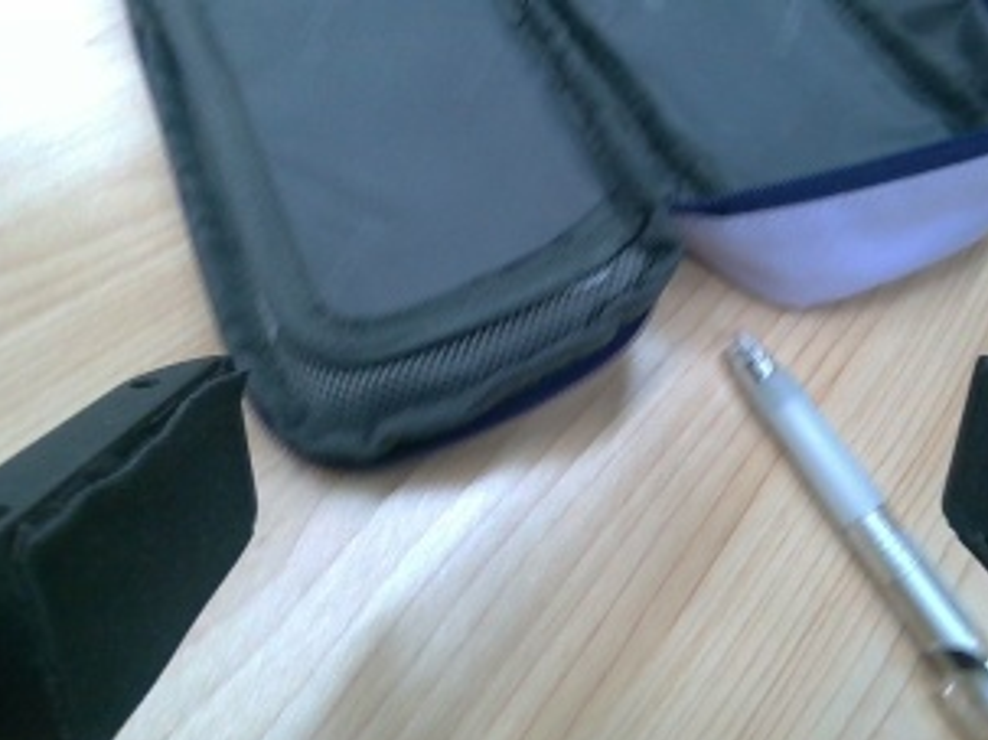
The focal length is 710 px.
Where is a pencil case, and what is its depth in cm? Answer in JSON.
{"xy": [461, 167], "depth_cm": 17.1}
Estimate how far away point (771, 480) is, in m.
0.17
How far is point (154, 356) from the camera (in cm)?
16.7
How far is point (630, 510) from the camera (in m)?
0.16
